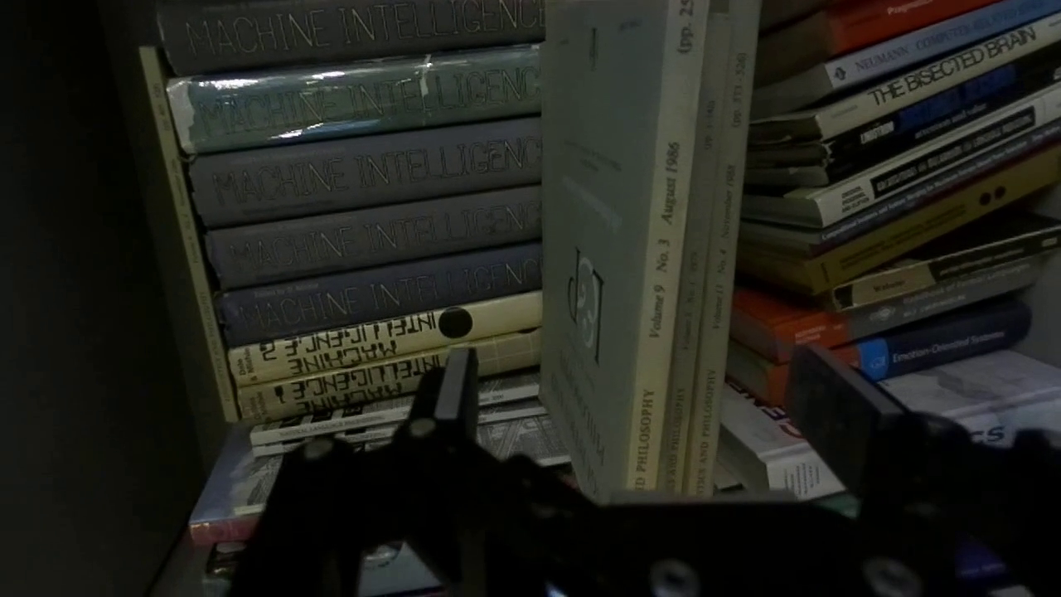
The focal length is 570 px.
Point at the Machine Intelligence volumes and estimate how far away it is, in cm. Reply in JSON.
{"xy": [370, 229], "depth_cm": 36.6}
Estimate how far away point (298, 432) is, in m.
0.393
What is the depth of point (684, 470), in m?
0.251
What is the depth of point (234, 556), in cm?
35.7
